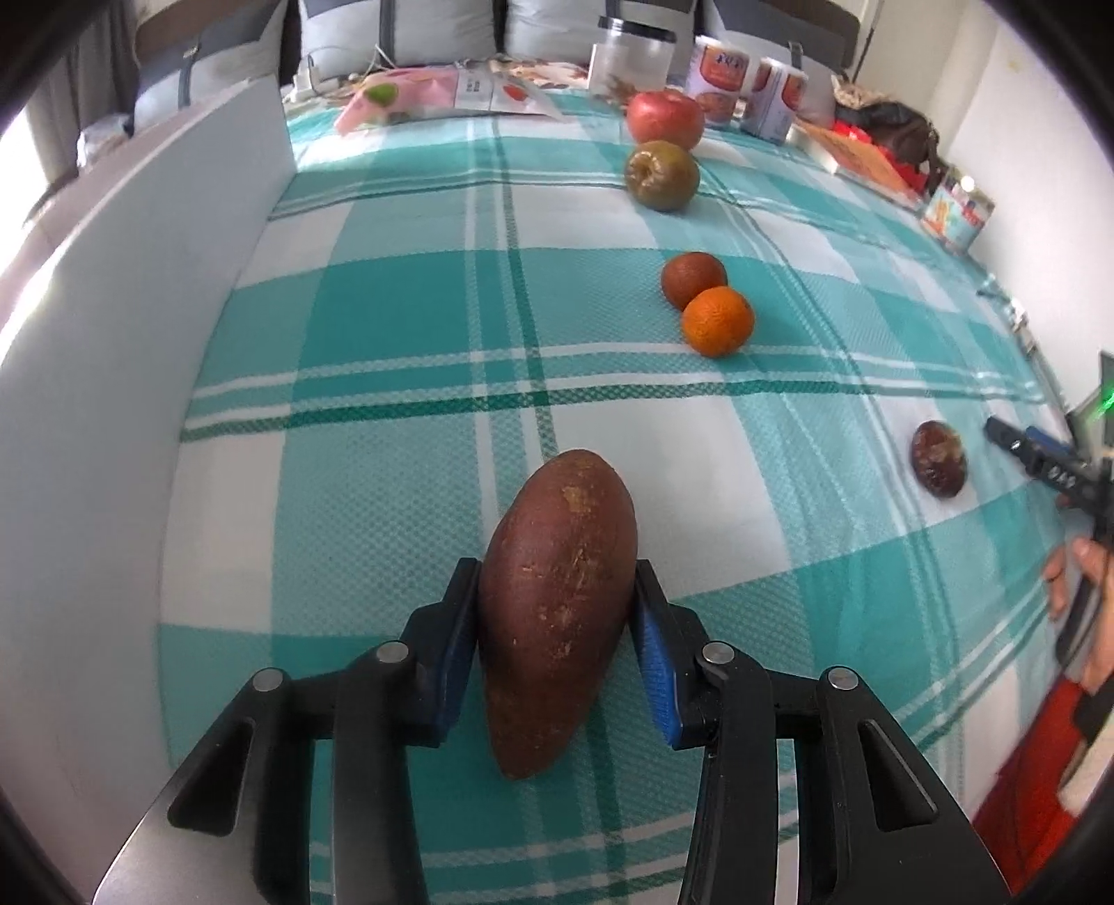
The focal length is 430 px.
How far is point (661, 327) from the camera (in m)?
0.18
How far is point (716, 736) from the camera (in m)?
0.06
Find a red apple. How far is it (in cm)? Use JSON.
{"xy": [670, 117], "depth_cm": 25.2}
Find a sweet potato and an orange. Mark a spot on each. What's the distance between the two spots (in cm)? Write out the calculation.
Sweet potato: at (558, 567), depth ≈ 9.2 cm
Orange: at (717, 321), depth ≈ 15.4 cm
Difference across the image ≈ 10.0 cm
Depth difference = 15.4 - 9.2 = 6.2 cm
Distance = sqrt(difference across the image^2 + depth difference^2) = sqrt(10.0^2 + 6.2^2) = 11.8 cm
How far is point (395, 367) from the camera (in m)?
0.15
